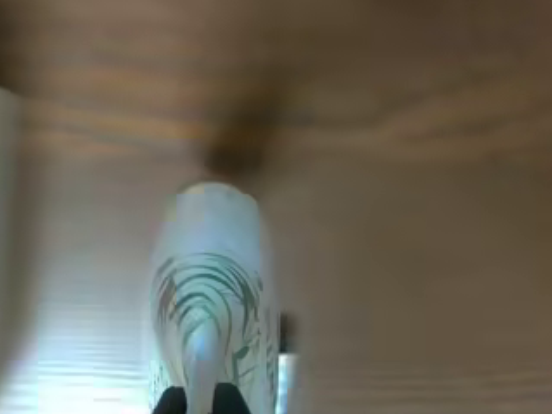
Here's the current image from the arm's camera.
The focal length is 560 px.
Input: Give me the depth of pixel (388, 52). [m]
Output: 0.334
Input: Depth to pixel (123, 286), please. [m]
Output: 0.327
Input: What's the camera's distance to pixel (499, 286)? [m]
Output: 0.352
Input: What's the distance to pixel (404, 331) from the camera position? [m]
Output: 0.347
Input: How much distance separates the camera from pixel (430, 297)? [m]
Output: 0.347
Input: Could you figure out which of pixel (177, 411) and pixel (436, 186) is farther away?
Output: pixel (436, 186)
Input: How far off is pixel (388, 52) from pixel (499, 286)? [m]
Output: 0.152
